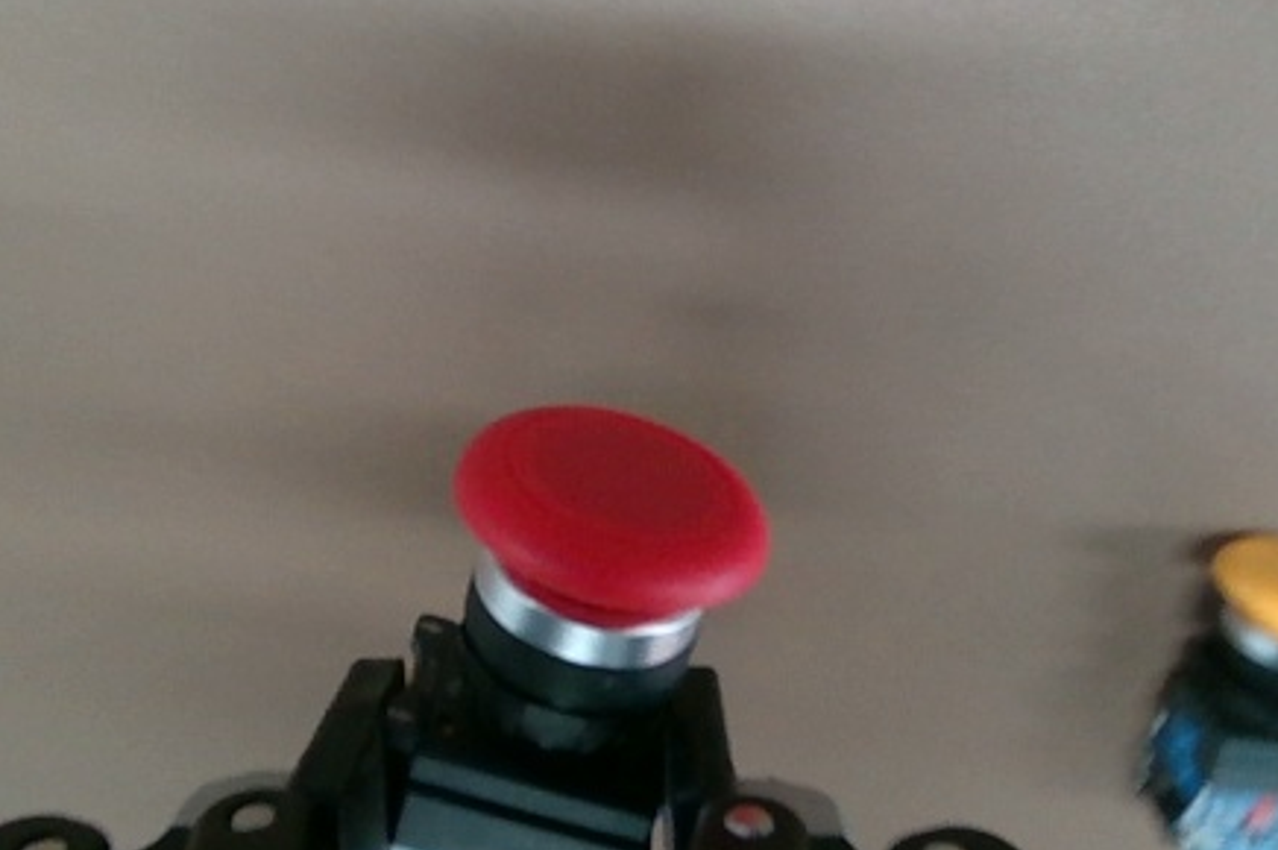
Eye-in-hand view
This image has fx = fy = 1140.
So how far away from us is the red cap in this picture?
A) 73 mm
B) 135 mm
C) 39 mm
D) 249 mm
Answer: B)
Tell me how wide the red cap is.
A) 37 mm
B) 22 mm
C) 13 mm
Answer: A)
